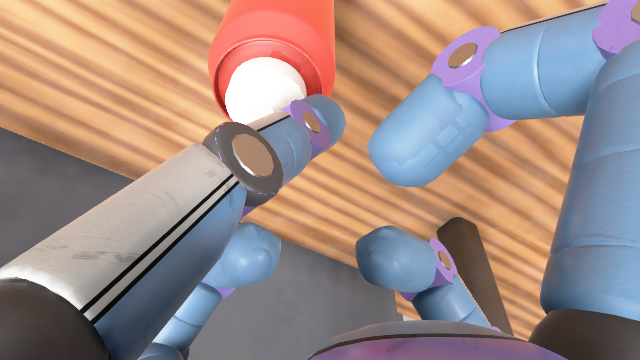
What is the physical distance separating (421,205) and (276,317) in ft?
0.667

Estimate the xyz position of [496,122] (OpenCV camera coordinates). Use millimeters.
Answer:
(46, -15, 108)

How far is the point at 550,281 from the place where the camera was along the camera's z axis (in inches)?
2.37

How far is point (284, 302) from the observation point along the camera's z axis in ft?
1.516

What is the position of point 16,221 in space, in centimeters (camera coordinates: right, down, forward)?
(-26.5, 3.6, 36.3)

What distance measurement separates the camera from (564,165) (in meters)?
0.433

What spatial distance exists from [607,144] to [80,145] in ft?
1.521

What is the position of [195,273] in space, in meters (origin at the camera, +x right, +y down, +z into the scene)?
(-0.023, 0.017, 0.075)

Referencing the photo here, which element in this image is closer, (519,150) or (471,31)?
(471,31)

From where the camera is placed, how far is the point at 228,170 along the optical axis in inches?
3.59

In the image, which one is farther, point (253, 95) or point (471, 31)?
point (253, 95)

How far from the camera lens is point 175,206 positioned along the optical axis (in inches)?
2.97

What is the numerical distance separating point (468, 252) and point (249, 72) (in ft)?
1.189

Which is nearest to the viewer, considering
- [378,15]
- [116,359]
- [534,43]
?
[116,359]

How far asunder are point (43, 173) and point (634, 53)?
46.5 centimetres

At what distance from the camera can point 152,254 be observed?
66 mm

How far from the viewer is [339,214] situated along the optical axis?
489 millimetres

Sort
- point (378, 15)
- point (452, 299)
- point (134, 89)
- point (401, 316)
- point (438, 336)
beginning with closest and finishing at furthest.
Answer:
point (438, 336) → point (452, 299) → point (378, 15) → point (134, 89) → point (401, 316)

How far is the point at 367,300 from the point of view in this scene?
0.534 m

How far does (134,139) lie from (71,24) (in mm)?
118

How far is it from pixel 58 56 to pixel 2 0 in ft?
0.173

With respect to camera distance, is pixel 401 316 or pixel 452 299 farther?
pixel 401 316

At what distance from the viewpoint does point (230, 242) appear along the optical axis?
0.469 ft
